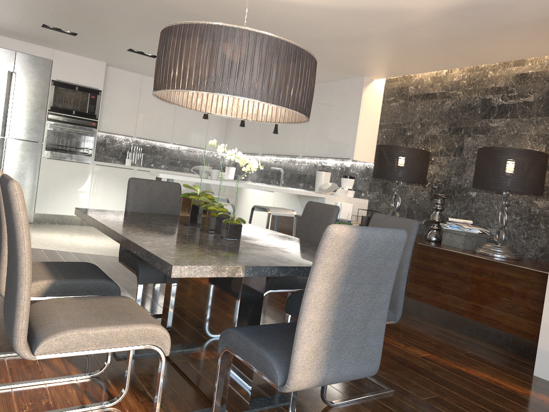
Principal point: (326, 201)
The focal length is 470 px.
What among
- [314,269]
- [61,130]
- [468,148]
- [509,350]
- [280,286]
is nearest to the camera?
[314,269]

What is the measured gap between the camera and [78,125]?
7.01 meters

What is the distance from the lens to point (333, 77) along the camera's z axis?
6.08 metres

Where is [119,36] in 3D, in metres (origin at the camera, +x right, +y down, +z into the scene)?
(-2.41, -1.92, 5.50)

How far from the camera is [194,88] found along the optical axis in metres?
2.07

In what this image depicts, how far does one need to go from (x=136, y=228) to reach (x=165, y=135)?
6.22 metres

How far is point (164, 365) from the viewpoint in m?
1.78

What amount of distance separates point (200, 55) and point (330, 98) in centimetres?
435

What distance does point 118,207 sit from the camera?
7.45m

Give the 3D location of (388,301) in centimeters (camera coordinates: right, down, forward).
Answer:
(22, 36, 171)

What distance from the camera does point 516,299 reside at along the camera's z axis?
3.65 meters

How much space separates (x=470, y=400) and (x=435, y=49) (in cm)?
310

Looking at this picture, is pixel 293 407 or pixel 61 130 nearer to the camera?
pixel 293 407

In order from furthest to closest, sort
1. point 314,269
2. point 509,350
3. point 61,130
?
point 61,130 > point 509,350 > point 314,269

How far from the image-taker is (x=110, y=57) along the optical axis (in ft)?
22.0

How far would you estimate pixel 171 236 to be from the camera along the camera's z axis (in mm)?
2138

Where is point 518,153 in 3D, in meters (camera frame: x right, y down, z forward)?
(1.60, -0.40, 3.91)

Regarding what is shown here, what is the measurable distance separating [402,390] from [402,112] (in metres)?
3.77

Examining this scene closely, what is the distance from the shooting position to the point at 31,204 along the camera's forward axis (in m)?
6.74

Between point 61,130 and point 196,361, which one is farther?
point 61,130

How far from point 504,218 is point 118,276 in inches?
140

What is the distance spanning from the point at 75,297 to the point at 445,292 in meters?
3.08
